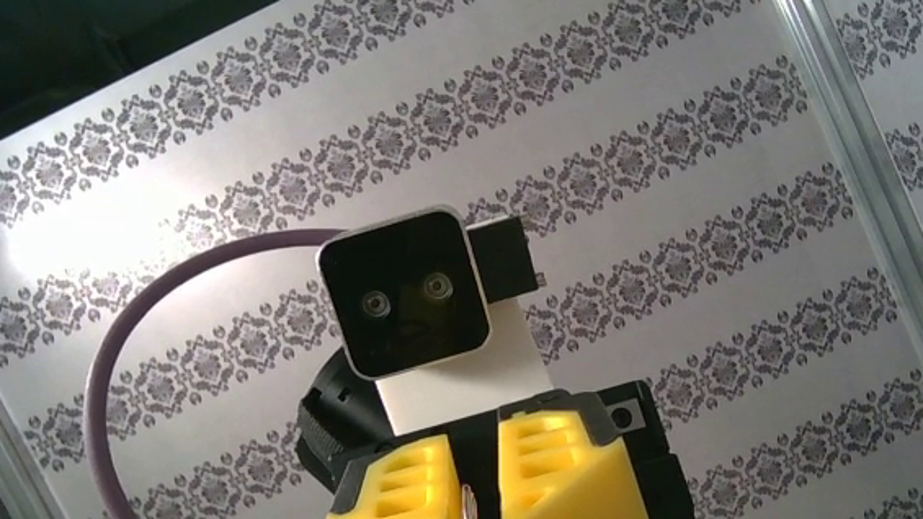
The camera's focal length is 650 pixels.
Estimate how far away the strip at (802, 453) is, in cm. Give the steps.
Physical size ≈ 6.7 cm
Opposite edges: (792, 432), (816, 480)
Size in the image = √((816 - 792)² + (480 - 432)²) = 54 px
Distance = focal length · physical size / size in the image = 650 · 6.7 / 54 = 80.6 cm
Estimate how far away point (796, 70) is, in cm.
73.6
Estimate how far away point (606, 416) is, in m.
0.15
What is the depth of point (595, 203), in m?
0.74
